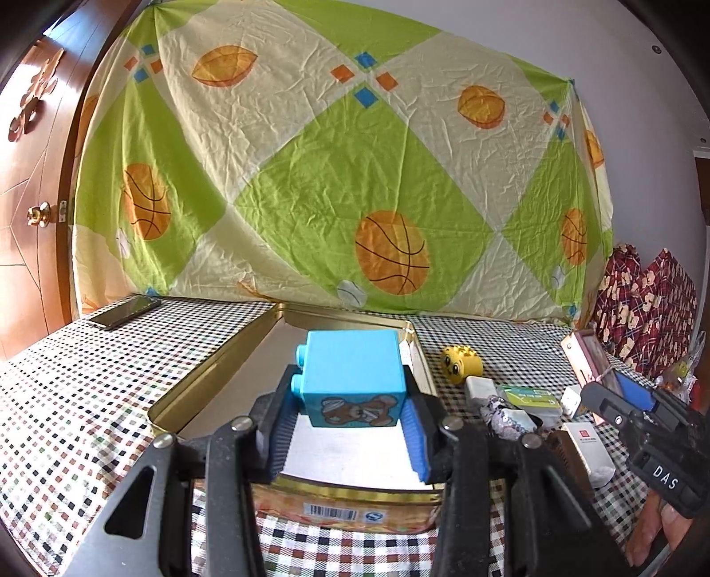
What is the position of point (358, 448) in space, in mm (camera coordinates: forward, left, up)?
(193, -9, -115)

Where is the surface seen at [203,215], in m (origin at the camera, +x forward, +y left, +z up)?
(0.454, 0.278, 0.170)

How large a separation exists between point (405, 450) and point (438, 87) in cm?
63.8

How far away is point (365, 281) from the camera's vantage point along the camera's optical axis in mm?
522

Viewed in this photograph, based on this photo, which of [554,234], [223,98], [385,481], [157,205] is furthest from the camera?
[554,234]

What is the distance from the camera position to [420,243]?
50.7cm

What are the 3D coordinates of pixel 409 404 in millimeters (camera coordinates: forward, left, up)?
(90, -22, -36)

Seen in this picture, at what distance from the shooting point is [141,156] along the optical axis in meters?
0.374

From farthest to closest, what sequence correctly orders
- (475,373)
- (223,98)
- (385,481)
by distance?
(223,98)
(475,373)
(385,481)

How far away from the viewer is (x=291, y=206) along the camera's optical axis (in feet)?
1.513

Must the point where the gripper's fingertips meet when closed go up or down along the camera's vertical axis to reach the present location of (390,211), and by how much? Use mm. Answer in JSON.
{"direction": "up", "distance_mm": 206}

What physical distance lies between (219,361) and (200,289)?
31.8 cm

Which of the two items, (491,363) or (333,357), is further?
(491,363)

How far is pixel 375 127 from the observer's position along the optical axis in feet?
1.421

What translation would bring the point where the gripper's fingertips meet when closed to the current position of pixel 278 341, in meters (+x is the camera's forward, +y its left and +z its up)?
(0.220, 0.091, -0.016)

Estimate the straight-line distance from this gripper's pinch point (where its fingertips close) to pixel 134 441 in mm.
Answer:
191

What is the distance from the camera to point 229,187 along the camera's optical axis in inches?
17.37

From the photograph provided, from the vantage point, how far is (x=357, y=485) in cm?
15.6

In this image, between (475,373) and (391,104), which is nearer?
(475,373)

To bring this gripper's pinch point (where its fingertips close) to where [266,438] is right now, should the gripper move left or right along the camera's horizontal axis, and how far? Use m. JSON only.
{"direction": "left", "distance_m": 0.024}

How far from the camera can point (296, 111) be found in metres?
0.405

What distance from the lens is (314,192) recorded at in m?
0.458

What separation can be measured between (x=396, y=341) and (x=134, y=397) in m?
0.261

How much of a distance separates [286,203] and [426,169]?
0.276m

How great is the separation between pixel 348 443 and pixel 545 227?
2.194ft

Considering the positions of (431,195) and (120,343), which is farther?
(431,195)

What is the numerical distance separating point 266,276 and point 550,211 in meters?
0.703
